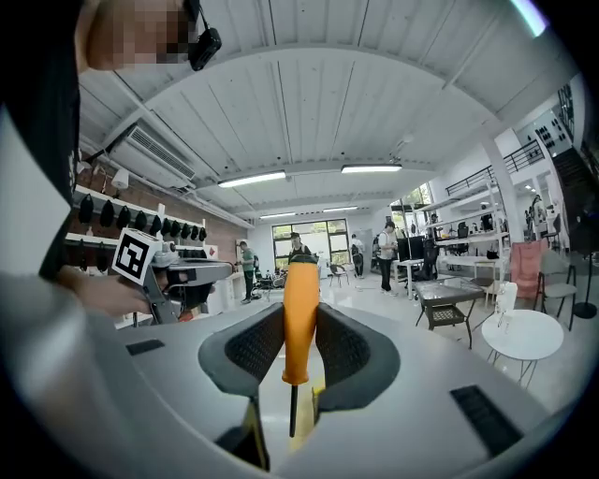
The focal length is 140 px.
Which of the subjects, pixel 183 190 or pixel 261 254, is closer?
pixel 183 190

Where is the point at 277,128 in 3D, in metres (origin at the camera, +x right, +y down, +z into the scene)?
(-0.323, -1.523, 1.731)

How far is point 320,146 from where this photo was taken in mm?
2191

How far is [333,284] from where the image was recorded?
458.8cm

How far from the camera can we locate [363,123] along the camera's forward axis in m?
1.66

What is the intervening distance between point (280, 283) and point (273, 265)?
3.80m

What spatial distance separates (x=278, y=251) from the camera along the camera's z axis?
5.43m

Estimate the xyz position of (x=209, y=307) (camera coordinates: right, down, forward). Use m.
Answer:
(-1.808, 1.431, 2.363)

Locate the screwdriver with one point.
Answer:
(300, 313)

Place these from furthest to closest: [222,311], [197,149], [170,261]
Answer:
1. [222,311]
2. [197,149]
3. [170,261]

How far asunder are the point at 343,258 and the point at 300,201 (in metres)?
2.74

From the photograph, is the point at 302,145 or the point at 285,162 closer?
the point at 302,145

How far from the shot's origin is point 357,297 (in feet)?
10.05

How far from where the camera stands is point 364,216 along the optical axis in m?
5.35

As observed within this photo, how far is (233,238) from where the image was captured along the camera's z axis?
5186 millimetres

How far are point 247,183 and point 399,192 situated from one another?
15.647 ft

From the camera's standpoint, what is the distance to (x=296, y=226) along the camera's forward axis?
5410mm

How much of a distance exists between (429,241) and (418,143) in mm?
1872
